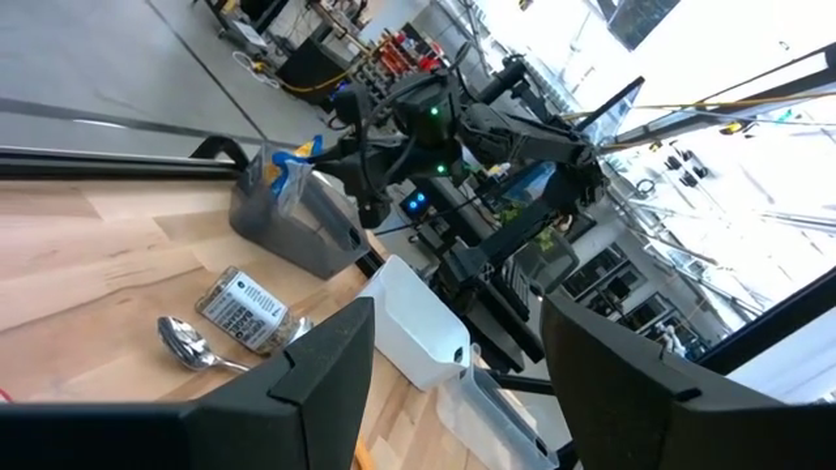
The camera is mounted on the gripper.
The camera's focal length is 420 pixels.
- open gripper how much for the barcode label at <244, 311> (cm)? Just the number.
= 6.2
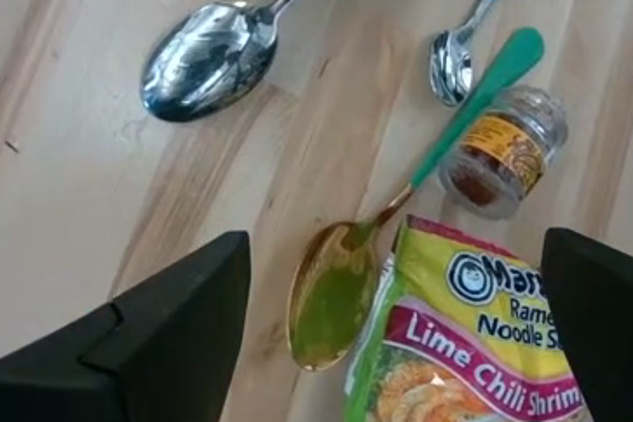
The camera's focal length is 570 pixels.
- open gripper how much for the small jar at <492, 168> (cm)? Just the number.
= 3.6
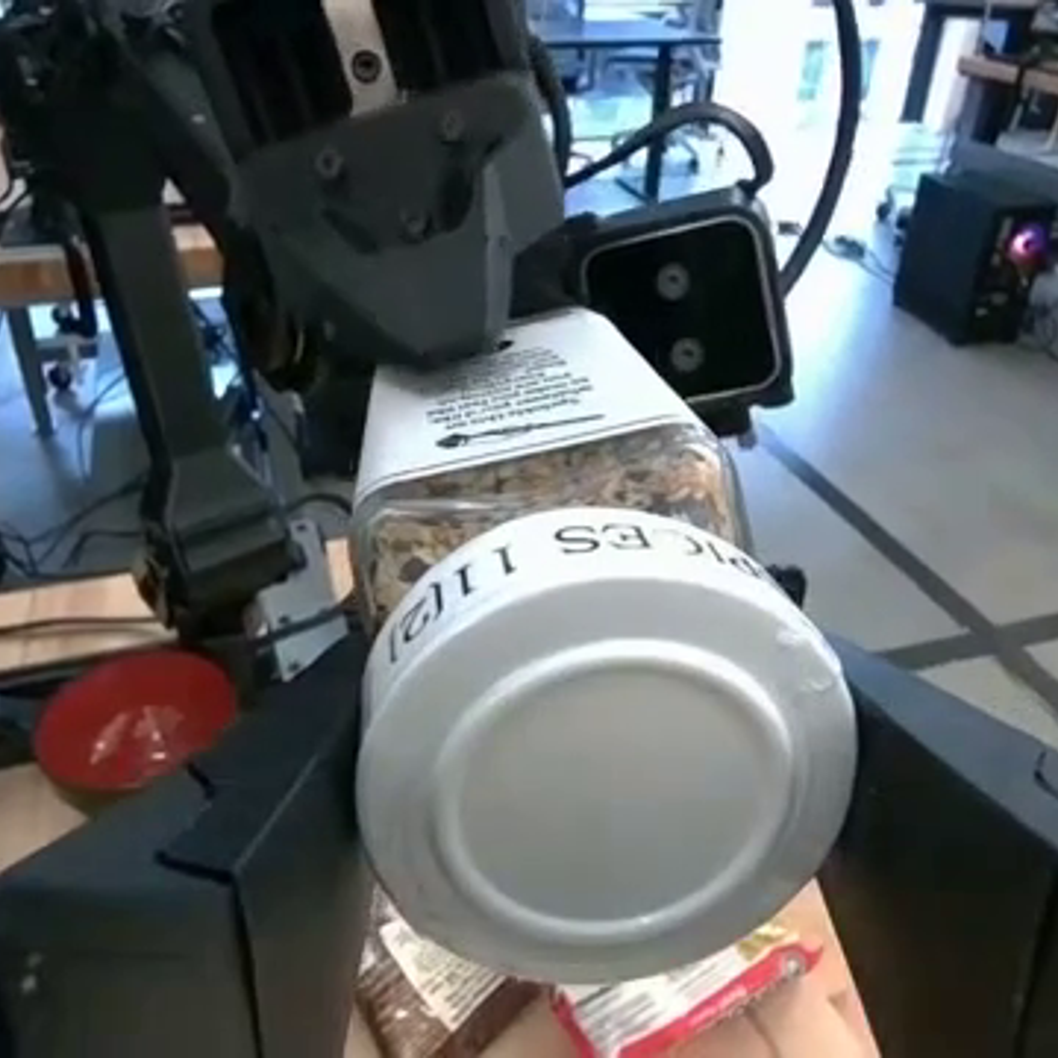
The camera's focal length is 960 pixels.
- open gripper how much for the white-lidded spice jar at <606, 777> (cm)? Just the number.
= 4.3
